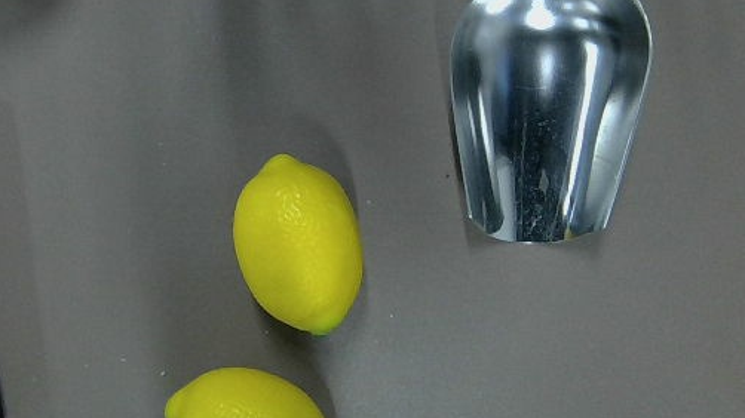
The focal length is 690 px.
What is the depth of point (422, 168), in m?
0.383
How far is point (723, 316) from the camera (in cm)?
35.8
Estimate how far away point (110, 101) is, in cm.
40.9
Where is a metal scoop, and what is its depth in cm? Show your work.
Location: (551, 51)
Edges: (463, 13), (643, 13)
Size in the image = 643 - 463 = 180 px
Real size ≈ 8.5 cm
Depth = focal length × real size / size in the image = 690 × 8.5 / 180 = 32.6 cm
